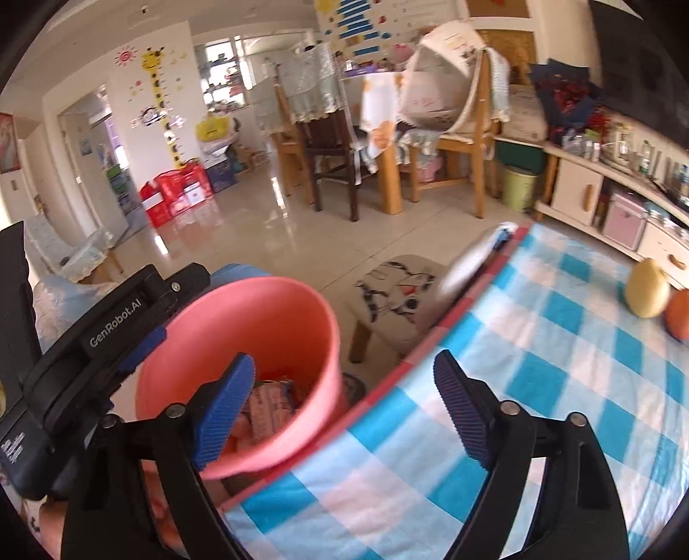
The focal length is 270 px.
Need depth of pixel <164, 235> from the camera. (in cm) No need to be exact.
about 206 centimetres
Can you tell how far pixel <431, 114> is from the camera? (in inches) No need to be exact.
about 44 inches
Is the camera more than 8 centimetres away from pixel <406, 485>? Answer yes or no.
yes
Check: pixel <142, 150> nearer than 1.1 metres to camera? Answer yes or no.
no
